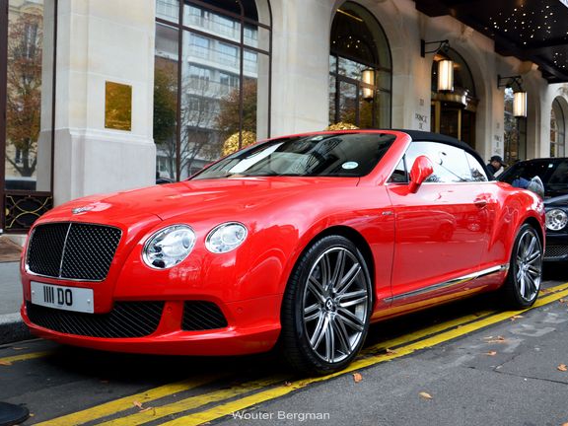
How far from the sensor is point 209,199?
3.73 m

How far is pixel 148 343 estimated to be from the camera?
3.39 meters

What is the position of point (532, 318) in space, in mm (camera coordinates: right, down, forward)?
(2106, 888, 5709)

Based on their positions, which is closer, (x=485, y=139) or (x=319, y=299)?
(x=319, y=299)

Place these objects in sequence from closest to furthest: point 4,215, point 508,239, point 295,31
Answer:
point 508,239 → point 4,215 → point 295,31

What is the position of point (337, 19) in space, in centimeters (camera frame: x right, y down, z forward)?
(127, -457, 1591)

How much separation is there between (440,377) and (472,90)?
776 inches

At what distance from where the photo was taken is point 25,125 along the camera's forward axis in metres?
9.76

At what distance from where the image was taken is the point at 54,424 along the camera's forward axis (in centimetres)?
306

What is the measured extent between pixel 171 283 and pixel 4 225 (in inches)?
270

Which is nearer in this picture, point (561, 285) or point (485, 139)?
point (561, 285)

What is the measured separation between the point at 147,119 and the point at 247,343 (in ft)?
24.8

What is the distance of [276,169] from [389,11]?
13296 mm

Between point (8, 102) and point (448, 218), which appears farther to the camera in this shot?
point (8, 102)

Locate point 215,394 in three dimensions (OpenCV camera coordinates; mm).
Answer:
(-353, 938, 3471)

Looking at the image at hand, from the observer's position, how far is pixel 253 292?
3.40 meters

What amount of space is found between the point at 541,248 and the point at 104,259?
4.49 metres

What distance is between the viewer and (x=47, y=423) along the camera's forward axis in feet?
10.1

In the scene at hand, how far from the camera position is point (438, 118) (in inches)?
796

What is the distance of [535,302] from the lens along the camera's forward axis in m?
6.49

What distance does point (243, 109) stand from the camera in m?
13.1

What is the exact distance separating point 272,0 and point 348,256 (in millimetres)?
10397

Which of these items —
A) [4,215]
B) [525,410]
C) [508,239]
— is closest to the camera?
[525,410]
